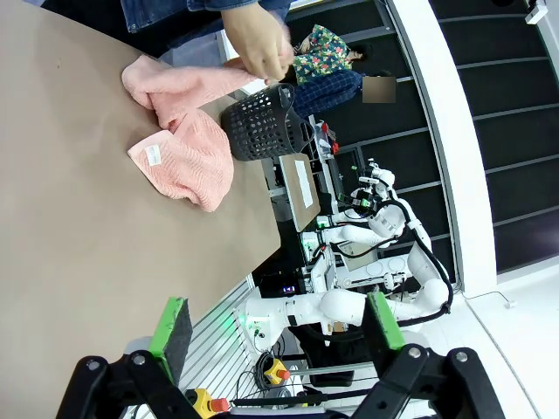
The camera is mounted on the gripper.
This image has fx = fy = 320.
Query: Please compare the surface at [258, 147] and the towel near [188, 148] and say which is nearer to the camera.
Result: the towel near [188, 148]
